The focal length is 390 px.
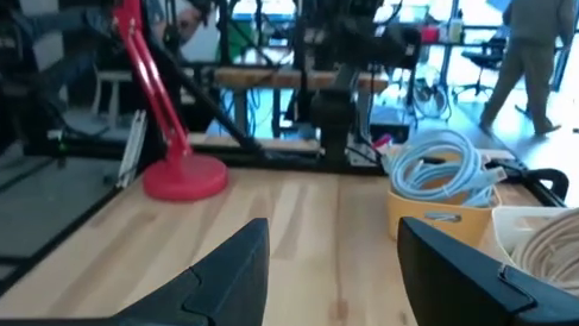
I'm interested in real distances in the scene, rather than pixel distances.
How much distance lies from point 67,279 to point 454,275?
19.72 inches

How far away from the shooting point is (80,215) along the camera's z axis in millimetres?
602

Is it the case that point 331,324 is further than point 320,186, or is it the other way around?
point 320,186

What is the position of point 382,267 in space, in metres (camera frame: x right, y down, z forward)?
(0.119, 0.133, 0.486)

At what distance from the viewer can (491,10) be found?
401.6cm

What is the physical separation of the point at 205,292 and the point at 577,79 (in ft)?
16.43

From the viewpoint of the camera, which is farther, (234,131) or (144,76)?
(234,131)

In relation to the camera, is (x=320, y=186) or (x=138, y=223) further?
(x=320, y=186)

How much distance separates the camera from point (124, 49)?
0.67 m

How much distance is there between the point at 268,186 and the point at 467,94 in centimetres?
418.9

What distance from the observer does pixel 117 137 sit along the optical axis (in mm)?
853

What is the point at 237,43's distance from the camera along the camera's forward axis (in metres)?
2.08

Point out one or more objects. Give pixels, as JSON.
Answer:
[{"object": "person", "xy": [540, 32]}]

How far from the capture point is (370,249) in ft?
1.72

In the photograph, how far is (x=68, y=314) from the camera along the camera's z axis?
411 millimetres

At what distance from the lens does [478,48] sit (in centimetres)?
403.5

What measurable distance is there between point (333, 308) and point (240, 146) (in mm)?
469

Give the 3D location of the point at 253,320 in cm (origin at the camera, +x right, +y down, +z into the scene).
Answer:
(-0.8, 3.5, 8.5)
